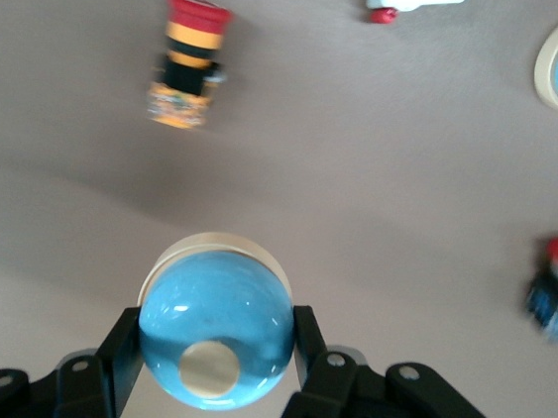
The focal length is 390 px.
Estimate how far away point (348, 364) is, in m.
0.110
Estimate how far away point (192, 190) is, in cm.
29.6
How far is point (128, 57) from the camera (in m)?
0.261
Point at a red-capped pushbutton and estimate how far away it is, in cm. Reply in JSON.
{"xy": [199, 15], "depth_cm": 21.7}
